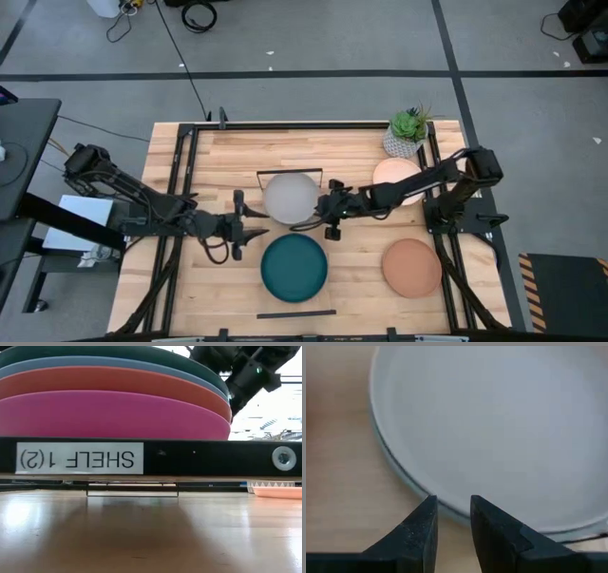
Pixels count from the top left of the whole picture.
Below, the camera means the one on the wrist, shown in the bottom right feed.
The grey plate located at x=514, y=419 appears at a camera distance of 7 inches.
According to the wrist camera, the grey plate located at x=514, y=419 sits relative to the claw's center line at 1 inch up.
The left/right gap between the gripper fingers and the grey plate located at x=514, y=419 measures 2 inches to the right.
